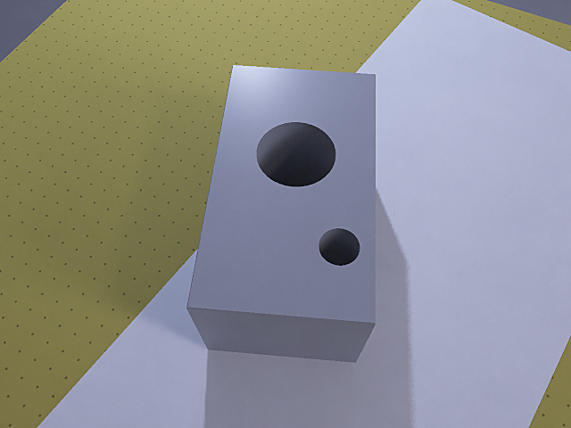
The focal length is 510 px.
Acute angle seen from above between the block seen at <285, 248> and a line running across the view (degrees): 85 degrees
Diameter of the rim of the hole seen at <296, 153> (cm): 4.5 centimeters
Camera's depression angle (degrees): 61 degrees
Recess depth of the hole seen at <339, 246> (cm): 3.1 centimeters
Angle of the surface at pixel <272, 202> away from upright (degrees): 90 degrees
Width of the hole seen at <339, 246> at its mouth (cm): 2.1 centimeters
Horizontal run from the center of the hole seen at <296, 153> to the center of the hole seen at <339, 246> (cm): 6.2 centimeters
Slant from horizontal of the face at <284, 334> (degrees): 90 degrees
